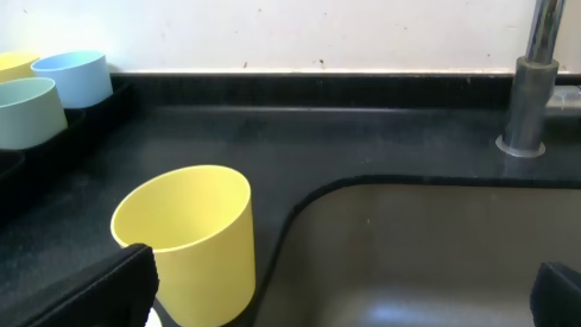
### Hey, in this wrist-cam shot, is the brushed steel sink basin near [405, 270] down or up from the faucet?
Down

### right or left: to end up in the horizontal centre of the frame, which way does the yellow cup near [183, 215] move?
Right

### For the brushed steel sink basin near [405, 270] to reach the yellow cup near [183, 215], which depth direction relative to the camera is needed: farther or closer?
Closer

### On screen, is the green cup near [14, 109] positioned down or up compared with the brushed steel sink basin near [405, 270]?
Up

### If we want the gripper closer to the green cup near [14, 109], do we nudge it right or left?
Left

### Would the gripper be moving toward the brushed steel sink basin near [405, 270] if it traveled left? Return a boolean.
False

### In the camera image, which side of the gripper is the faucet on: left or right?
Right

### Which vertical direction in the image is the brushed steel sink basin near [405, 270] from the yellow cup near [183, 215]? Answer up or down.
Down

